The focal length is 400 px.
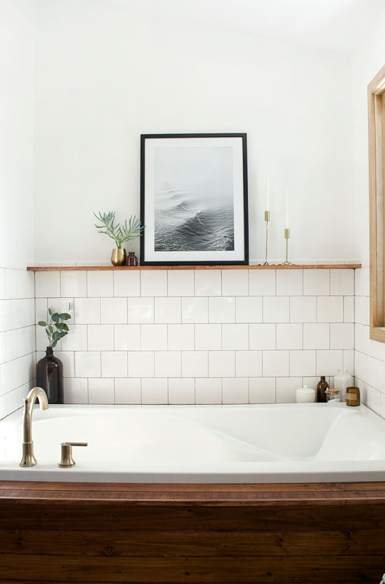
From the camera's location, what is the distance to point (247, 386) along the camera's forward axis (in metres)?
2.31

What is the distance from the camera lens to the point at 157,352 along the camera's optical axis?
2.33 m

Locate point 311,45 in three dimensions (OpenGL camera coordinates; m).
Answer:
(0.68, 1.40, -2.31)

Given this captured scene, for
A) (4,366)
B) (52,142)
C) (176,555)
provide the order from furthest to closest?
(52,142), (4,366), (176,555)

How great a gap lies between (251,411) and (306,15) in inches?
81.1

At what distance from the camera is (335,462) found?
1429 millimetres

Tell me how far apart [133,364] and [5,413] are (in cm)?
70

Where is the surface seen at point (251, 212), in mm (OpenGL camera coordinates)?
(342, 455, -2317)

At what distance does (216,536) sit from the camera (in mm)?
1283

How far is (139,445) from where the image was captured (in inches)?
80.4

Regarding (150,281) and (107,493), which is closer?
(107,493)

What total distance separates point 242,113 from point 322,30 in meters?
0.56

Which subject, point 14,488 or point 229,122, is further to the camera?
point 229,122

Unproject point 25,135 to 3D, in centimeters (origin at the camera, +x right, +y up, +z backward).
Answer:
(-93, 87, -227)

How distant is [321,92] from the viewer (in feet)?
7.60

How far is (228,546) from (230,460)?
649mm

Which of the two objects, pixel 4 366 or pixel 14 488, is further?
pixel 4 366

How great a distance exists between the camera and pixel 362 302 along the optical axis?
2.18m

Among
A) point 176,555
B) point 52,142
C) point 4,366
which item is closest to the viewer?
point 176,555

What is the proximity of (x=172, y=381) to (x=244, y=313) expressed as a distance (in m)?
0.58

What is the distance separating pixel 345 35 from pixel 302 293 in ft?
4.53

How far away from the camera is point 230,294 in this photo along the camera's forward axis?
2.31 metres

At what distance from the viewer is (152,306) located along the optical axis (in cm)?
232
